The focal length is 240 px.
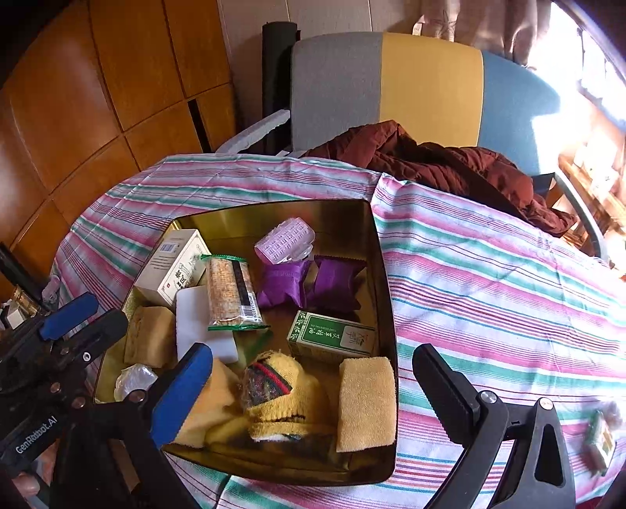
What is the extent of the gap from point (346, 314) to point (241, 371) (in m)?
0.117

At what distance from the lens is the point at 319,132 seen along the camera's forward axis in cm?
86.8

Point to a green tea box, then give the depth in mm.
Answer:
(330, 335), 191 mm

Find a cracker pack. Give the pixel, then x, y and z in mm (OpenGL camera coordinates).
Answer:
(231, 292), at (-79, -18, -228)

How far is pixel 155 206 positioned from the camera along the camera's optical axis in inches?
17.62

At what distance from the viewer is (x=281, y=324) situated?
0.794 ft

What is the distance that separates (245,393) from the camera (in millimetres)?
147

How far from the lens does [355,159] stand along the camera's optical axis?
0.493 m

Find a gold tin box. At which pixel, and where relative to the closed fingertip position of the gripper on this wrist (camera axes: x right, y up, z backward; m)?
(385, 297), offset (0.062, 0.017, -0.069)

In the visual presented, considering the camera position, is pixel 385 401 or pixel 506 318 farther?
pixel 506 318

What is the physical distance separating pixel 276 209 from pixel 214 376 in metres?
0.210

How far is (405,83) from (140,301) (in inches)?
37.67

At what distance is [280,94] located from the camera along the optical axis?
0.857 metres

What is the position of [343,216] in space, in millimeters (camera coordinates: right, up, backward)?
(39, 71, -287)

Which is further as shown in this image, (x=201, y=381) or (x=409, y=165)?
(x=409, y=165)

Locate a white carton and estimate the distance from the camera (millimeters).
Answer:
(171,266), 237 millimeters

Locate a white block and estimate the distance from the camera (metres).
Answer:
[196, 325], 0.214 metres

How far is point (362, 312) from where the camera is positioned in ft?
0.778

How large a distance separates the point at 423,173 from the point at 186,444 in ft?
1.825

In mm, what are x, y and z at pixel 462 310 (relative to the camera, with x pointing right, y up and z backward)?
(167, -40, -227)

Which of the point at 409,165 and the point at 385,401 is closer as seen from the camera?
the point at 385,401

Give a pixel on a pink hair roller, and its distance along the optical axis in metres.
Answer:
[285,241], 0.269 metres

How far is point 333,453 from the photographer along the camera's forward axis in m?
0.158
